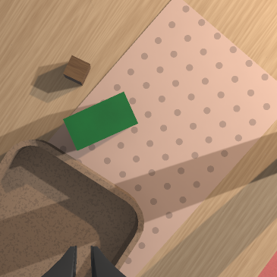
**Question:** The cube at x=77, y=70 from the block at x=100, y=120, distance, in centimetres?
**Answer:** 8.5

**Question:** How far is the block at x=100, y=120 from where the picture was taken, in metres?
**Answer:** 0.390

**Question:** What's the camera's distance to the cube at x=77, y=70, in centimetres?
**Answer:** 41.7

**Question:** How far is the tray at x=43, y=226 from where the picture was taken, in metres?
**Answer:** 0.434

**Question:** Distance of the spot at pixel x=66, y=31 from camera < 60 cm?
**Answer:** Yep.

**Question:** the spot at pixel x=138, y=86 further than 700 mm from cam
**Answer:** Nope.

